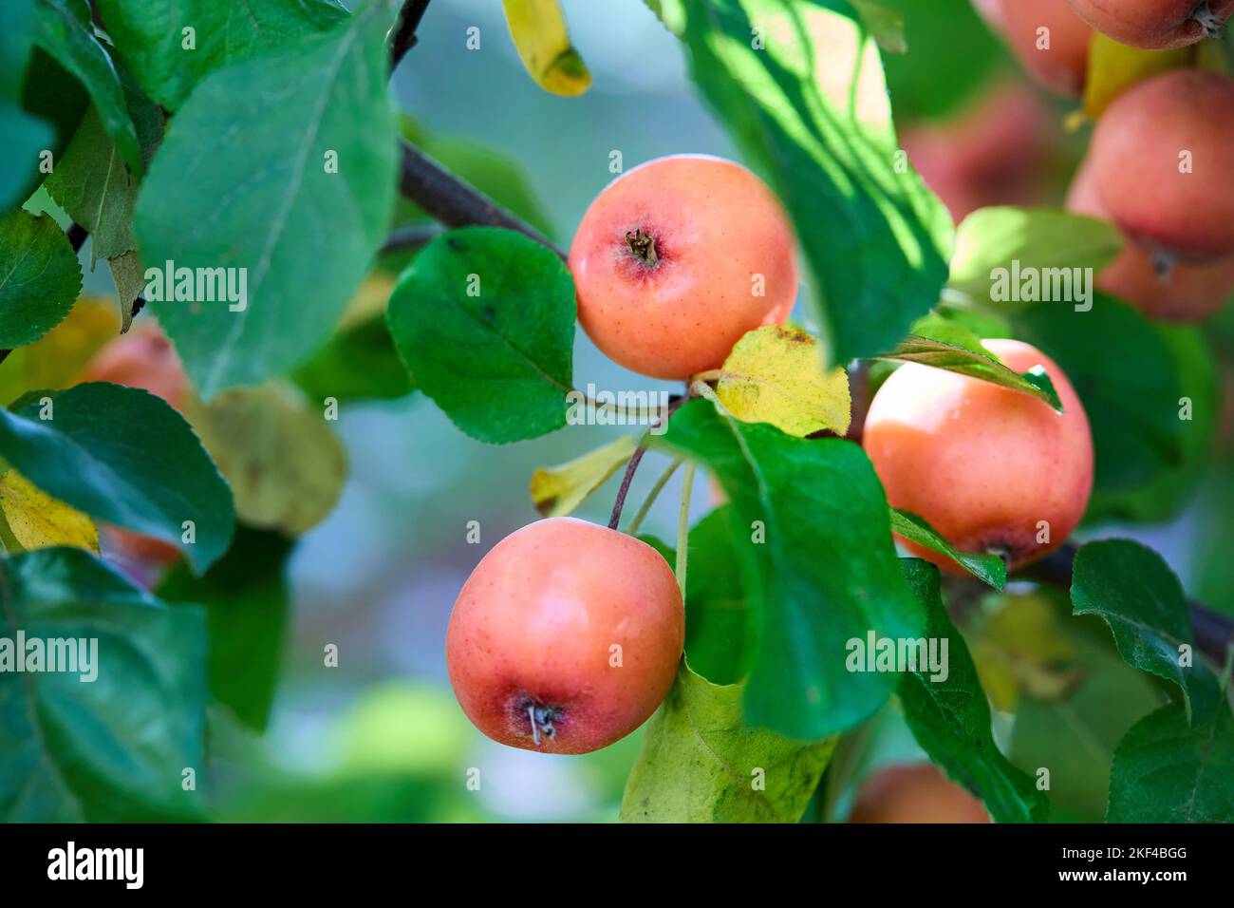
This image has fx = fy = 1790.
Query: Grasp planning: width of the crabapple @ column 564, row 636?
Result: 3.5 centimeters
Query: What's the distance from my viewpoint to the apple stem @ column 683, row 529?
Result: 27.4 centimeters
